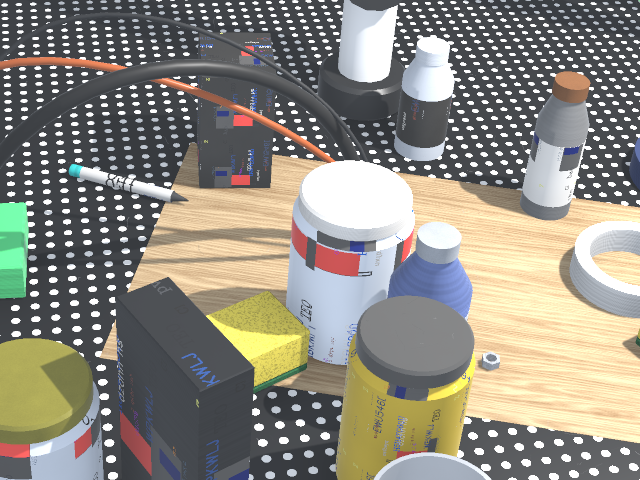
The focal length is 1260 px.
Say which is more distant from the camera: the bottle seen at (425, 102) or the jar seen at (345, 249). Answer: the bottle
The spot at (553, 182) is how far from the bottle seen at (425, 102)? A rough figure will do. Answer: 140 mm
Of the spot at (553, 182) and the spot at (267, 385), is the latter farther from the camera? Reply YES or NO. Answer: NO
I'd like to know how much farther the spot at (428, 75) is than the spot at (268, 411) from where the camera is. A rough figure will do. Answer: 220 mm
